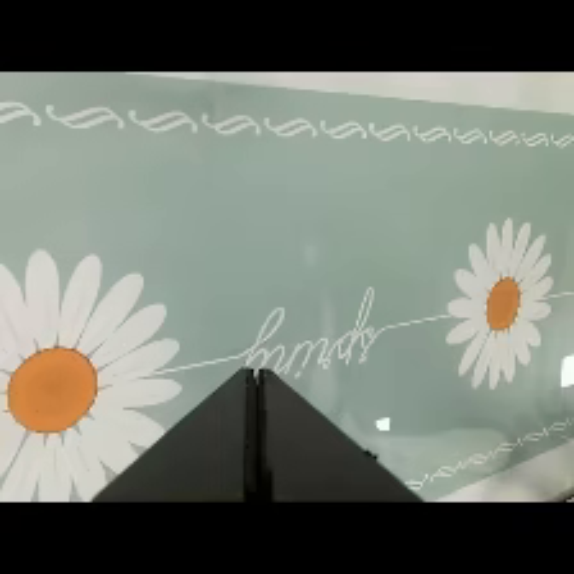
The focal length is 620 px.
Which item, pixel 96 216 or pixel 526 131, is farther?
pixel 526 131

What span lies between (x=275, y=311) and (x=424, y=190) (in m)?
0.124

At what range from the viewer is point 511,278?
43.1 centimetres

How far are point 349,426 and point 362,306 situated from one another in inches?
2.87

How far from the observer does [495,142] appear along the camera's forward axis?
39.9 centimetres

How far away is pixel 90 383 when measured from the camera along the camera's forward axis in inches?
10.70

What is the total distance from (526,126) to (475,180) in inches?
2.40

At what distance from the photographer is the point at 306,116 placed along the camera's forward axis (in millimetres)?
313

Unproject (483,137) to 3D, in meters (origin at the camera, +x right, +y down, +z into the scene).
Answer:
(0.137, -0.102, 0.391)

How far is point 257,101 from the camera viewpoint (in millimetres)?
296

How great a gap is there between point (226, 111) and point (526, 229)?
250mm

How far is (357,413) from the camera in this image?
0.368 meters

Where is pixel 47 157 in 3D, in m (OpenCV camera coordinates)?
(-0.088, -0.056, 0.247)

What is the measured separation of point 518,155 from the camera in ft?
1.358

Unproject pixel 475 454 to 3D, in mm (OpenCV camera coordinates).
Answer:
(150, 114, 444)

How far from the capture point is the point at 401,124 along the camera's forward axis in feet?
1.149

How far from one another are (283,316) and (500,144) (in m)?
0.197

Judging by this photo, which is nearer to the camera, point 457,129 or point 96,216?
point 96,216

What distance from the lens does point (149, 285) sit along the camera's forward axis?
0.919ft

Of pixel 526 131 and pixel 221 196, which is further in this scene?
pixel 526 131

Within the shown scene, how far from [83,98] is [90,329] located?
9.7 centimetres
